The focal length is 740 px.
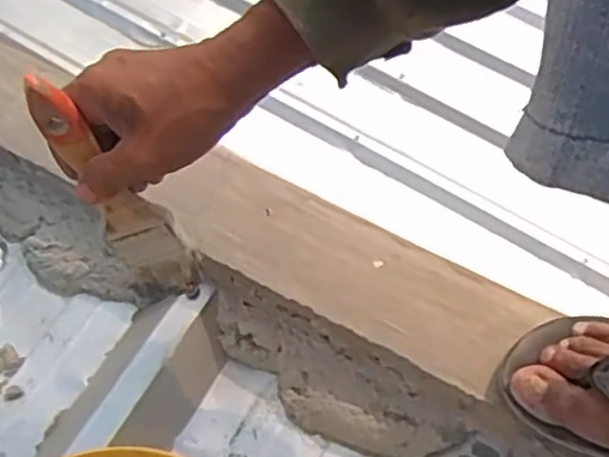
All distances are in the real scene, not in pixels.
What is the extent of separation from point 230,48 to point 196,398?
0.292m

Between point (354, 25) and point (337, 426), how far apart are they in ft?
0.997

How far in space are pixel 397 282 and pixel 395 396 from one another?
8.4 cm

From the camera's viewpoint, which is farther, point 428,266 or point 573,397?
point 428,266

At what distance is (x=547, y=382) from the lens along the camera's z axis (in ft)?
1.561

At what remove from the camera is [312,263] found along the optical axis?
22.09 inches

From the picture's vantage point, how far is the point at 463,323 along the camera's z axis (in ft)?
1.739

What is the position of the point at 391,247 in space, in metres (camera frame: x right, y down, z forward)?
(0.067, 0.015, 0.572)

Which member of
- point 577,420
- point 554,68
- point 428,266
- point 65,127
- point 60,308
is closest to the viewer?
point 554,68

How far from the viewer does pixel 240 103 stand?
40.4 centimetres

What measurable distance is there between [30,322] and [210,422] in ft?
0.605

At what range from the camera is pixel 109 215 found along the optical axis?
46.5 centimetres

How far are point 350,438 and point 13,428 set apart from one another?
0.262 meters

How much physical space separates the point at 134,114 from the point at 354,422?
28.2cm

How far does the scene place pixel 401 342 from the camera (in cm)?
52.4

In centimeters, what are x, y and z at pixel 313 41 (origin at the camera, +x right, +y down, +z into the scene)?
(0.5, -9.6, 38.1)

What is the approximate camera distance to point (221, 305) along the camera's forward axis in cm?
58.8

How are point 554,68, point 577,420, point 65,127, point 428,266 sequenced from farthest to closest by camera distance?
point 428,266 → point 577,420 → point 65,127 → point 554,68

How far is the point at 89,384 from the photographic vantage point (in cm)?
58.6

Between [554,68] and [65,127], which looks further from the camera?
[65,127]

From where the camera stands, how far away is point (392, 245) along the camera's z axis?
0.573 meters

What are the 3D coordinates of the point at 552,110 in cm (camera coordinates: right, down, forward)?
(7.4, -3.5, 22.4)

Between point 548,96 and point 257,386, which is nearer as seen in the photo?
point 548,96
